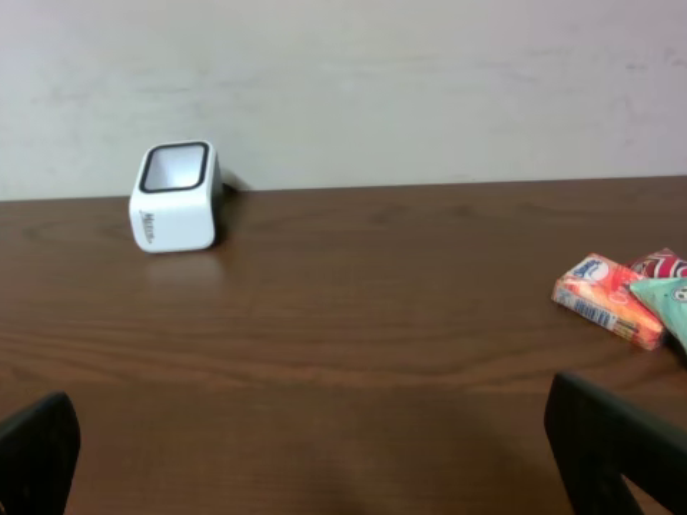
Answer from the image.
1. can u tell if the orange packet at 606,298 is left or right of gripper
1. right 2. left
1. right
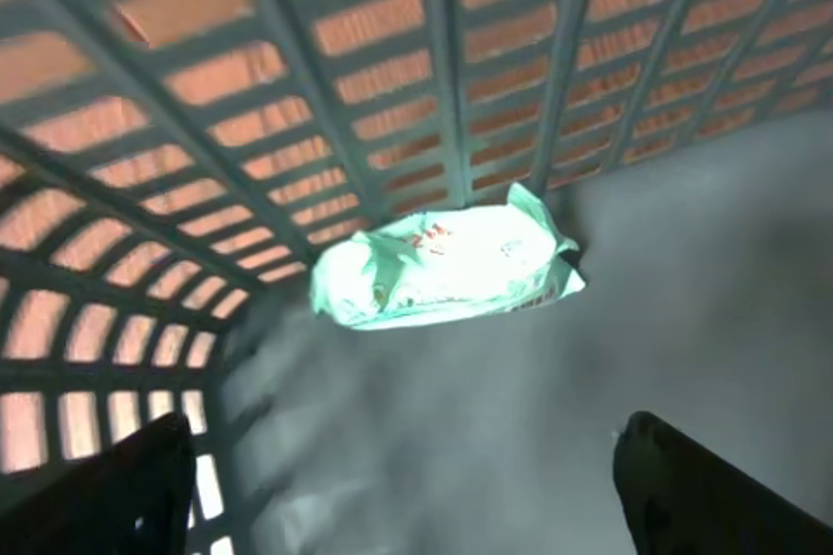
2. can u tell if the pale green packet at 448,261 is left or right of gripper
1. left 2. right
2. right
